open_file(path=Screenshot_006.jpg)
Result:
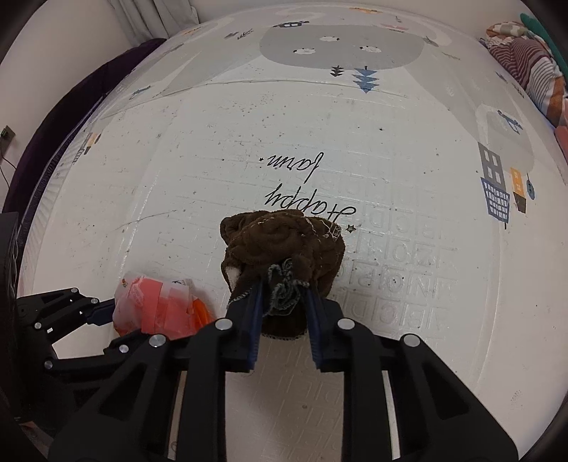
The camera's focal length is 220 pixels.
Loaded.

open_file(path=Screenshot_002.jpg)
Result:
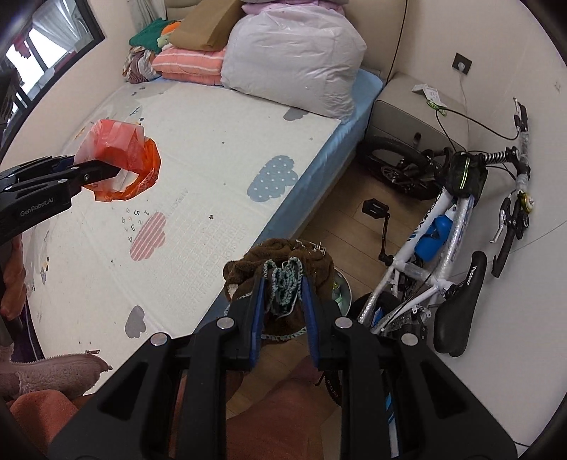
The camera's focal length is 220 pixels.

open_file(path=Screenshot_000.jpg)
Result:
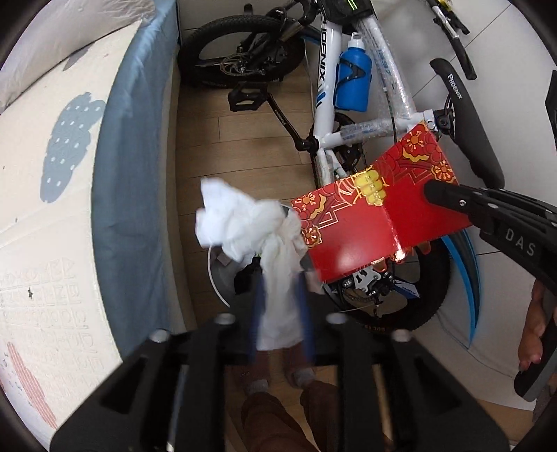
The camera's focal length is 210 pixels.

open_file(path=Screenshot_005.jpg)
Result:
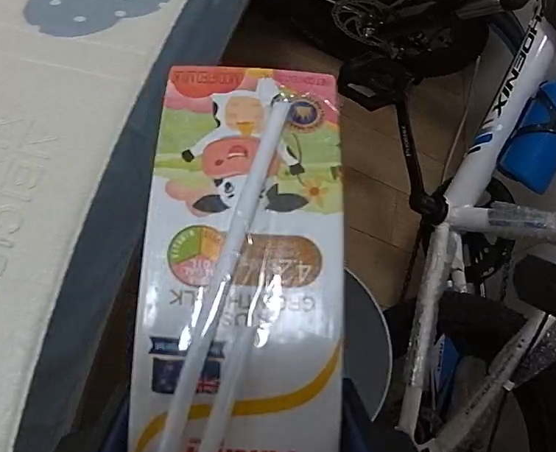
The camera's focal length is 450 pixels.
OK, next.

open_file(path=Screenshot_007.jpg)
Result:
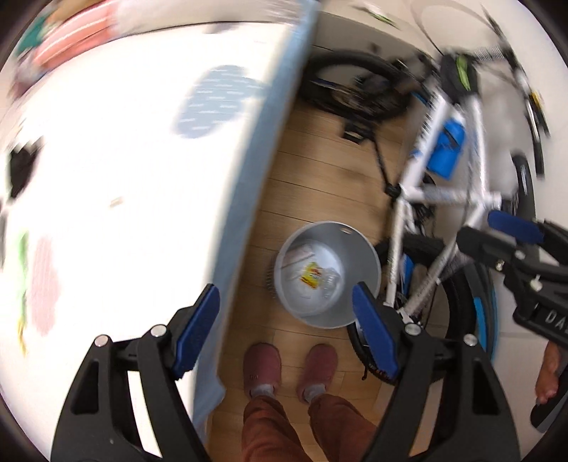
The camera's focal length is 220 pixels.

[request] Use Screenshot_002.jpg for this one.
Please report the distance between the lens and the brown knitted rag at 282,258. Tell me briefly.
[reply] About 0.13 meters.
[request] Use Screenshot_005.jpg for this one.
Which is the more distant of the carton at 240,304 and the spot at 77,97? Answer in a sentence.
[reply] The spot at 77,97 is further.
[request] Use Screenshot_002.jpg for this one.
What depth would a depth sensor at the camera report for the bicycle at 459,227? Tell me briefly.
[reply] 0.44 meters.
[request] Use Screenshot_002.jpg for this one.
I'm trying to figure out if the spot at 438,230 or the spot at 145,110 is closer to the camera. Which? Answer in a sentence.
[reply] That would be the spot at 438,230.
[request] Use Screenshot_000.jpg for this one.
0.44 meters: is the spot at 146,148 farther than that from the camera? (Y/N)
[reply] N
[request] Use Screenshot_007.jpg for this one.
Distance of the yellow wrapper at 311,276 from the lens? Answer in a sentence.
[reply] The camera is 0.67 meters from the yellow wrapper at 311,276.
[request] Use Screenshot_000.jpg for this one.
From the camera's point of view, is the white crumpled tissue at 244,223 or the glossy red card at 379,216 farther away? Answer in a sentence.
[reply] The glossy red card, it's more distant.
